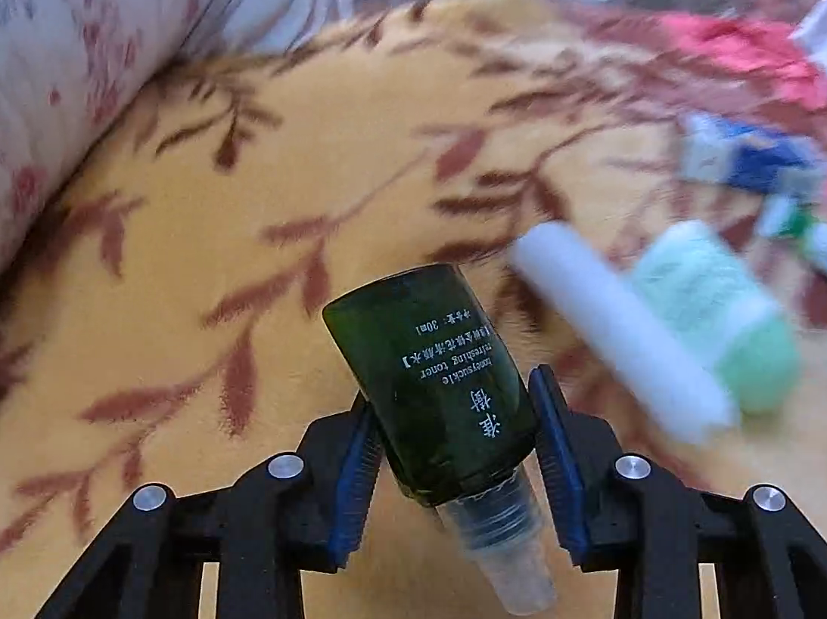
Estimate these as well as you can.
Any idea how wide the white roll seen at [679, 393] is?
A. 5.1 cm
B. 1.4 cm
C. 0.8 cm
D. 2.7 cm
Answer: D. 2.7 cm
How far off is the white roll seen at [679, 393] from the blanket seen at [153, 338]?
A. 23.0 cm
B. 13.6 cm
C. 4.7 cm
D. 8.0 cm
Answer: A. 23.0 cm
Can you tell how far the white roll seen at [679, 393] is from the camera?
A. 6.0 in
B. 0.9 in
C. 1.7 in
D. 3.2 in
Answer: A. 6.0 in
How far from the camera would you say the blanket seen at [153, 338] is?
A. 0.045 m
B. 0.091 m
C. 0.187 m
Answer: C. 0.187 m
